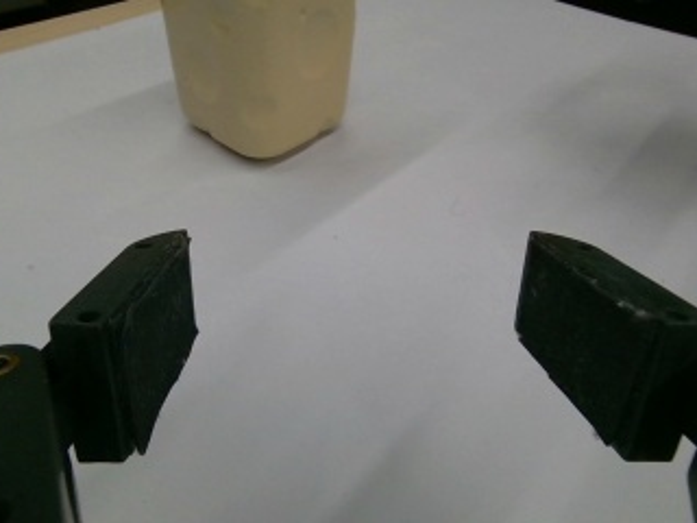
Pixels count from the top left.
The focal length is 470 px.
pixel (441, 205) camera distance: 0.258 m
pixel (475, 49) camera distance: 0.408 m
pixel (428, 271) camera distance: 0.224 m
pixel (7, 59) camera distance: 0.335 m
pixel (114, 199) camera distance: 0.240 m
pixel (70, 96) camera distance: 0.306 m
